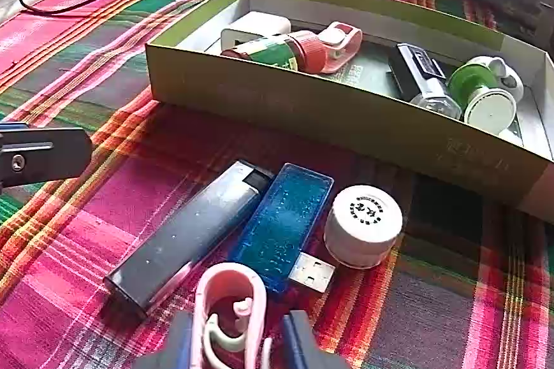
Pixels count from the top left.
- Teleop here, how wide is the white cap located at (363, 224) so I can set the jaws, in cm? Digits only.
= 3
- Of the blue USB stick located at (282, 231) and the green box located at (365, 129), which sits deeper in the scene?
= green box
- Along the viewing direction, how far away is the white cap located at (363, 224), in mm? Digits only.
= 133
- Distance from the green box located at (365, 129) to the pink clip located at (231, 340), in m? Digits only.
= 0.12
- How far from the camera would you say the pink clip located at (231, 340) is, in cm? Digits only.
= 11
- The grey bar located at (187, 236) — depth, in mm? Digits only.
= 143
